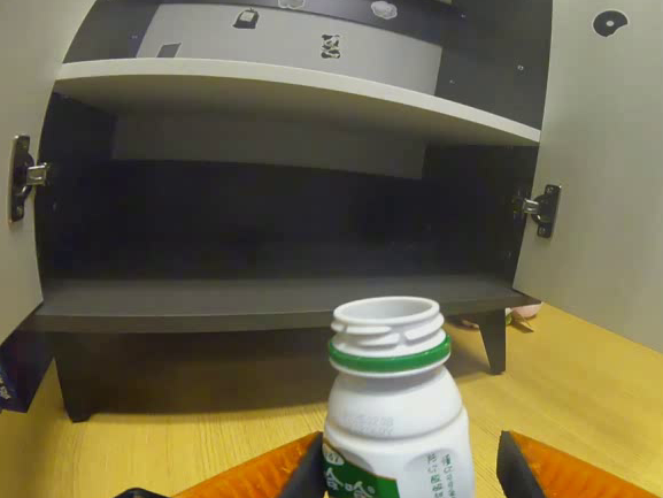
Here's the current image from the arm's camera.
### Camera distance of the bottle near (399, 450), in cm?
9.7 centimeters

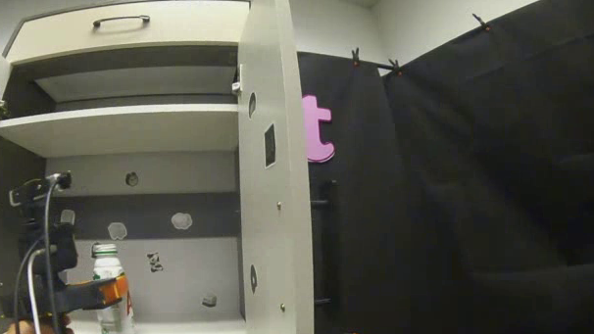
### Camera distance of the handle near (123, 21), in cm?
48.6 centimeters

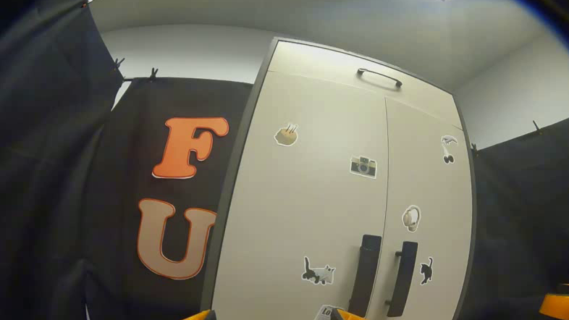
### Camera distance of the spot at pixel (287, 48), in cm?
56.6 centimeters

